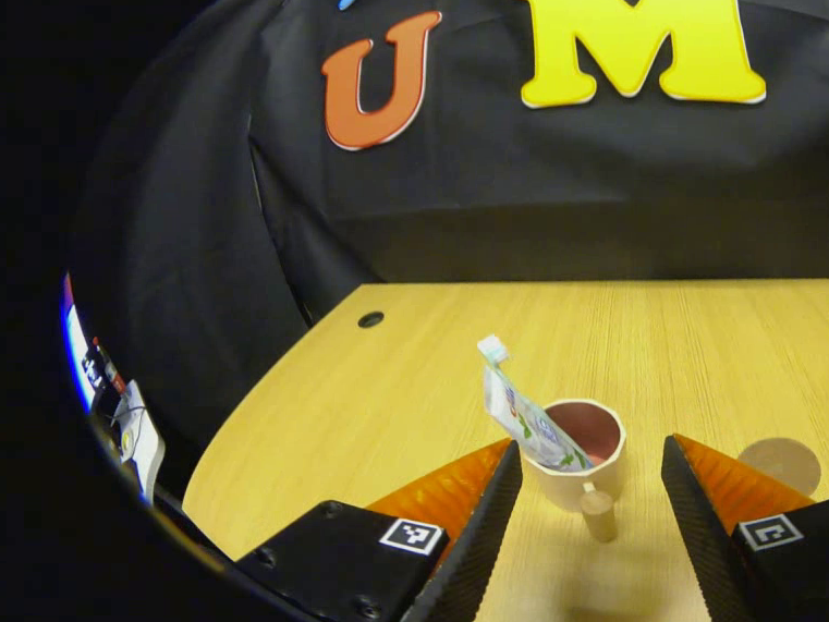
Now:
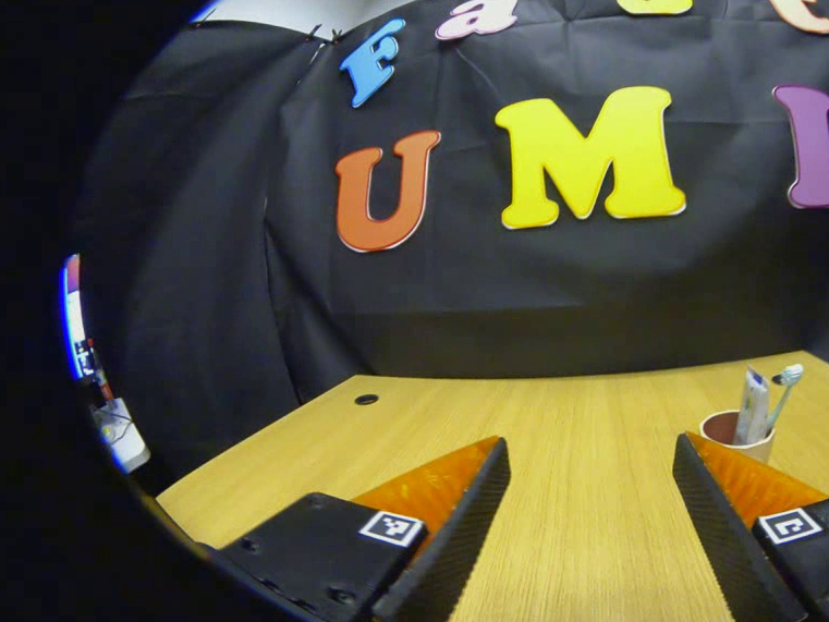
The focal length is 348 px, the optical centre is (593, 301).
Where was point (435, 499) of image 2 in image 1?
on the gripper
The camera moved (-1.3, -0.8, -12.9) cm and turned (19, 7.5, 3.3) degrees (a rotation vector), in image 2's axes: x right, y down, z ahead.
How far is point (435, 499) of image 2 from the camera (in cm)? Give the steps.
In image 1: it moves with the camera, so can't triangulate
Depth by eye ≈ 8.3 cm
